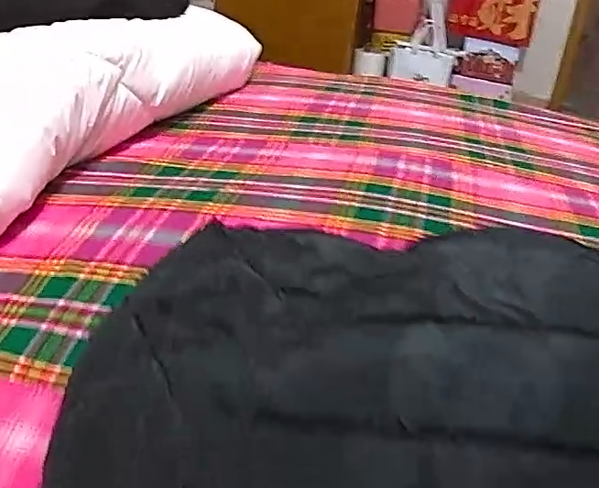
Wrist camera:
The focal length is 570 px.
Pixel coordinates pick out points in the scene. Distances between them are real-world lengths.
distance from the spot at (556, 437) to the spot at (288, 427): 12.1 centimetres
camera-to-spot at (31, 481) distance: 32.4 centimetres
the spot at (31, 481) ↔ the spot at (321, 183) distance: 49.5 centimetres
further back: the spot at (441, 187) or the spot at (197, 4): the spot at (197, 4)
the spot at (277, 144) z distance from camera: 84.4 centimetres
